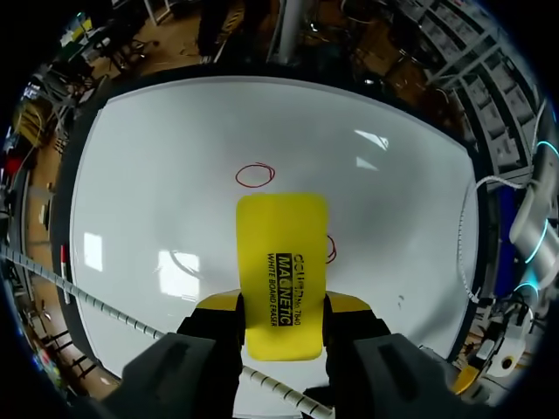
**Question:** Looking at the yellow eraser at [282, 242], how wide is it?
**Answer:** 4.4 centimetres

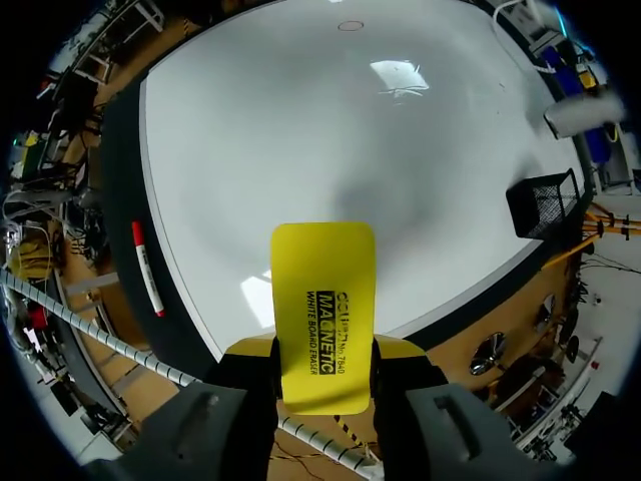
**Question:** Looking at the yellow slab-shaped eraser at [324, 263], how wide is it?
**Answer:** 4.3 centimetres

